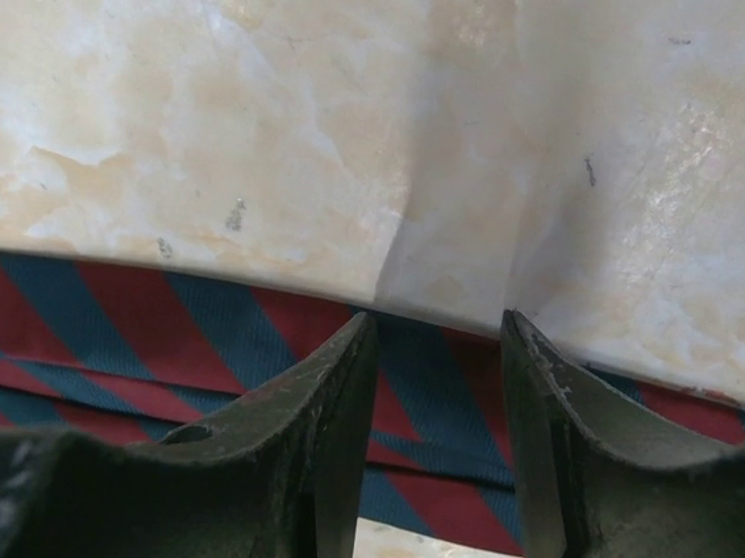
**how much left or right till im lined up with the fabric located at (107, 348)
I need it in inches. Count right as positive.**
-3.8

